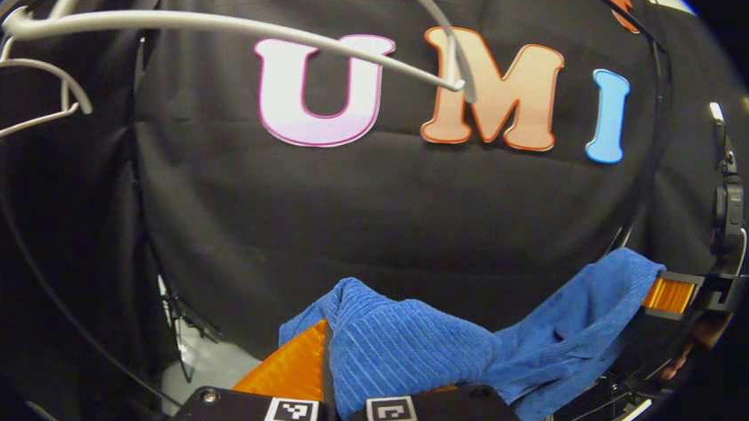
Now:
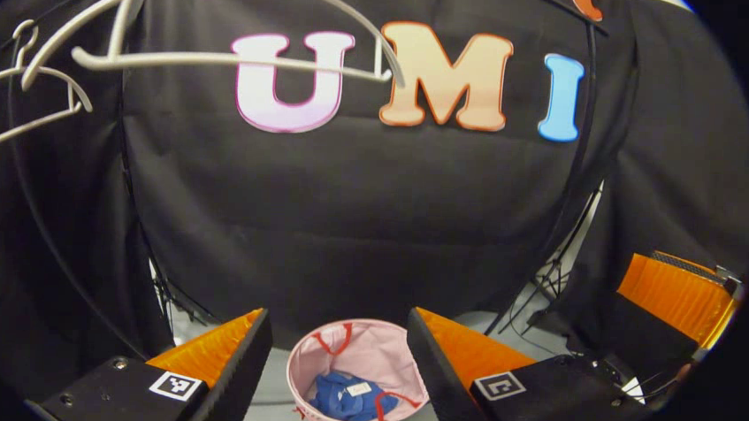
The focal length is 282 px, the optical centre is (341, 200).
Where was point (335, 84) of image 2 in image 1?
[372, 95]
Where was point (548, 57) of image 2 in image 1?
[597, 72]
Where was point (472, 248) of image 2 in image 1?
[510, 277]
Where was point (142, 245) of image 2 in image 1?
[152, 260]
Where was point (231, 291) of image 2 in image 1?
[245, 312]
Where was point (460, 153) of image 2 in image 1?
[505, 175]
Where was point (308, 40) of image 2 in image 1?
[341, 43]
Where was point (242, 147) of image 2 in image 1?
[266, 161]
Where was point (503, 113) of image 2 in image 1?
[552, 132]
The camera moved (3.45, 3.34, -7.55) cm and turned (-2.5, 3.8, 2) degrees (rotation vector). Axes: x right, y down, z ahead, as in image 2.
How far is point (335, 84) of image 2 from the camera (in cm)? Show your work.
Same point in image 1: (372, 95)
Lens distortion: too large to triangulate
Depth ≈ 62.4 cm
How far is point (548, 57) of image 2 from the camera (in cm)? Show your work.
Same point in image 1: (597, 72)
Lens distortion: too large to triangulate
Depth ≈ 50.8 cm
